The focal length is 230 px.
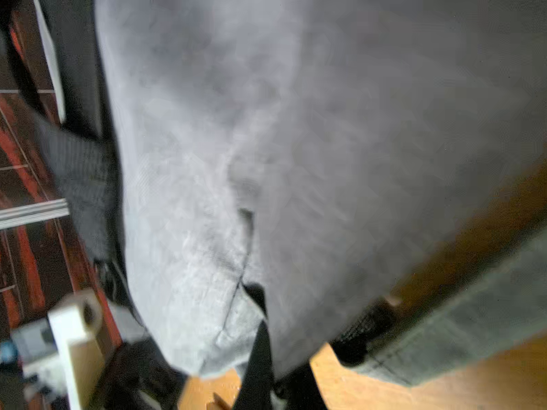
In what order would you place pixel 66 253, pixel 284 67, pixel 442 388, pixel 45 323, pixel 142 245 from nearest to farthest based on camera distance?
pixel 284 67, pixel 442 388, pixel 142 245, pixel 45 323, pixel 66 253

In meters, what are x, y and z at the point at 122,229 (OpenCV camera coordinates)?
(-0.085, 0.013, 0.127)

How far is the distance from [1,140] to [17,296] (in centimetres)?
44.9

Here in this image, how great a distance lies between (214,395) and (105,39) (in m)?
0.337

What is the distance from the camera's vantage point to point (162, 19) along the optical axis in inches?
2.93

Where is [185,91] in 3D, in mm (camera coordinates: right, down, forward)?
(-30, -35, 76)

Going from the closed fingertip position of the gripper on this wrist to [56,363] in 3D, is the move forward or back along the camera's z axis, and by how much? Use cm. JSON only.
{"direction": "forward", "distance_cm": 9.5}

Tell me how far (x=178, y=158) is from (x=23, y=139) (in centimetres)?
72.8

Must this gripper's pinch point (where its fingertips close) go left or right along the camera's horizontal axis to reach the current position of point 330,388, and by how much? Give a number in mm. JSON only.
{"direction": "right", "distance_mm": 31}

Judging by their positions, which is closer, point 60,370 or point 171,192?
point 171,192

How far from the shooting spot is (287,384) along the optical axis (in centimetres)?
6.7

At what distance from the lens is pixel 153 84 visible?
0.266 ft

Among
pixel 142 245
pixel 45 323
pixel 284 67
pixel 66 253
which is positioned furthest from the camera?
pixel 66 253

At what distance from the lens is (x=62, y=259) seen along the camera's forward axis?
740 millimetres

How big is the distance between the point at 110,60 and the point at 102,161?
0.141 ft

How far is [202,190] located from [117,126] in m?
0.049

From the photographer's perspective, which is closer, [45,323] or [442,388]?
[442,388]

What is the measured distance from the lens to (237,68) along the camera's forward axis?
0.069m

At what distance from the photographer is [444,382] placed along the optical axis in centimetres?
8.7

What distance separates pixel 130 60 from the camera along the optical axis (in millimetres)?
82

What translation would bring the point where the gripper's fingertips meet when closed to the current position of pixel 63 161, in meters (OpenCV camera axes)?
(-0.104, -0.071, 0.018)

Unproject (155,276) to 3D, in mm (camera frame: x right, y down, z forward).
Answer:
(-59, 33, 113)

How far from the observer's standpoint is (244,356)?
0.111m

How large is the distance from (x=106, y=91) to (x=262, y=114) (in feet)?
0.238

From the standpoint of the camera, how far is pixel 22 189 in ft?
2.153

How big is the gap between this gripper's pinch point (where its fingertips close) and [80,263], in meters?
0.927

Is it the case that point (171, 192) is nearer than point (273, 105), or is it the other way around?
point (273, 105)
